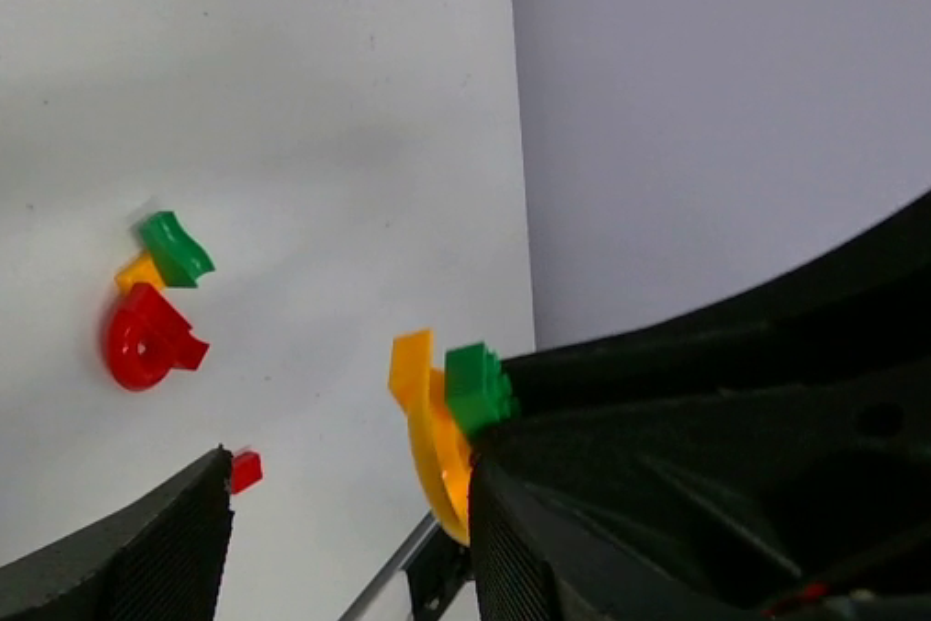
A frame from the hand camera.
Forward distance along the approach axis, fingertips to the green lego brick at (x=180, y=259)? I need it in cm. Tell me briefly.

That'd be 16.4cm.

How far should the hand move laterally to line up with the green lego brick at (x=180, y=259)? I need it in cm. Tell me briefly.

Around 8.4cm left.

